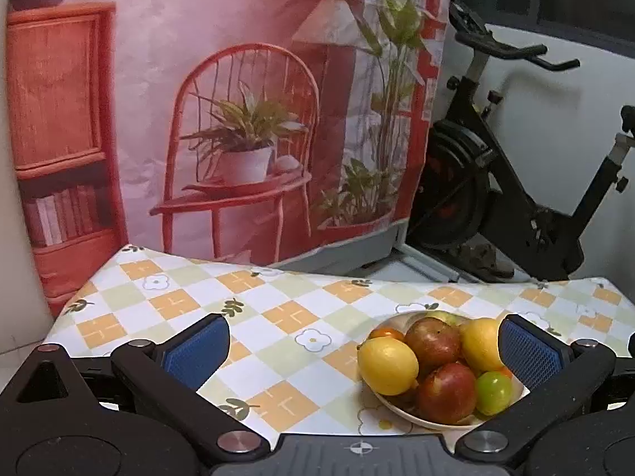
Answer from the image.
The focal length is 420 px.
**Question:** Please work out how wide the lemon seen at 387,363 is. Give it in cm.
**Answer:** 5.8 cm wide.

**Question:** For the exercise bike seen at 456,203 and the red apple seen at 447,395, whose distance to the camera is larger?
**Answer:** The exercise bike is deeper.

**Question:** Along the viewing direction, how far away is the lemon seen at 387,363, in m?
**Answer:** It's about 0.381 m away.

